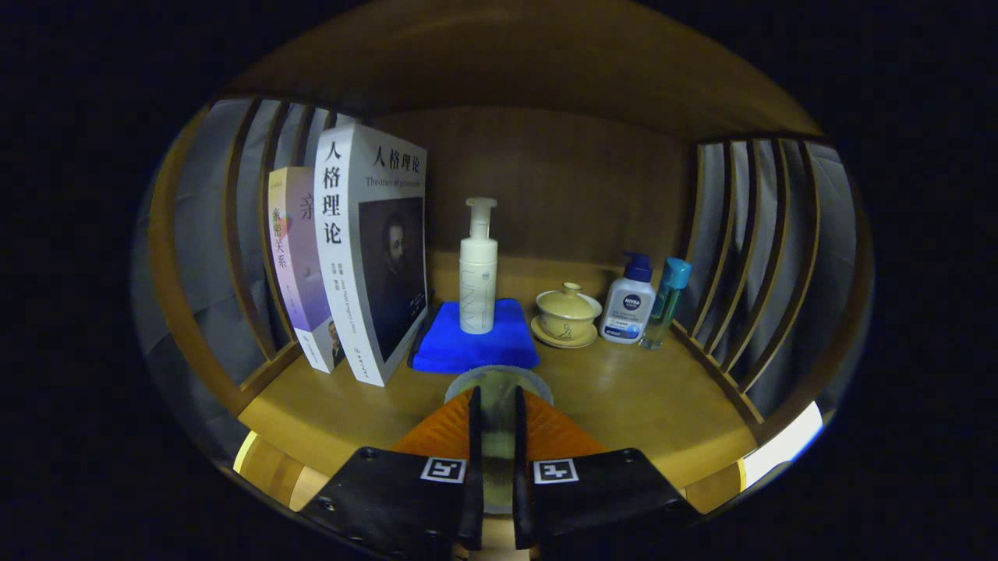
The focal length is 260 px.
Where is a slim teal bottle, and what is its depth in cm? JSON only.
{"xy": [677, 269], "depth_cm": 25.2}
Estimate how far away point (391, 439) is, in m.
0.159
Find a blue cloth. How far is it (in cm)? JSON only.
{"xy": [452, 351], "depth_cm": 25.2}
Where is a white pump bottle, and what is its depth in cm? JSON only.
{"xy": [479, 248], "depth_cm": 26.2}
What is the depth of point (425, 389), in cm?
22.3
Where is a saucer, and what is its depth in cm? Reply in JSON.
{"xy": [542, 336], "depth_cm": 29.9}
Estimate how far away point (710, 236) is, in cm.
26.6
